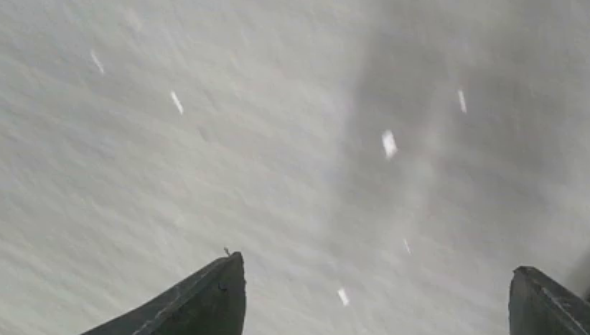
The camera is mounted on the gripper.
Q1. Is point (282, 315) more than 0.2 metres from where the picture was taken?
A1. yes

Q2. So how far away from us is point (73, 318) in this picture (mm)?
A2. I'd estimate 283 millimetres.

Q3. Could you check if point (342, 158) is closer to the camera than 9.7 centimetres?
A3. no

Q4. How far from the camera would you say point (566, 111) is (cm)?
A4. Roughly 18.8 centimetres.

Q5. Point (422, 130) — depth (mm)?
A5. The depth is 207 millimetres.

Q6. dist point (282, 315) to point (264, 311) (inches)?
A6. 0.3 inches or so.

